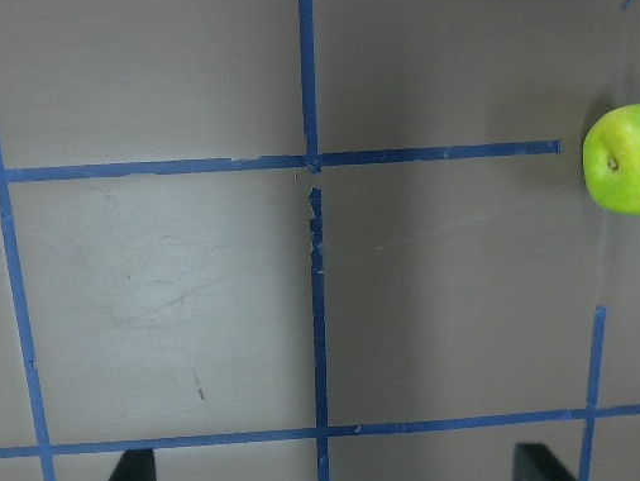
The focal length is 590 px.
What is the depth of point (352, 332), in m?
0.508
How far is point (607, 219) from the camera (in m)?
0.487
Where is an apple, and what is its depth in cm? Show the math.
Position in the image: (634, 149)
Edges: (634, 105), (634, 214)
Size in the image = 214 - 105 = 109 px
True size ≈ 8.0 cm
Depth = focal length * true size / size in the image = 590 * 8.0 / 109 = 43.3 cm
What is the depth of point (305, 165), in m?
0.462
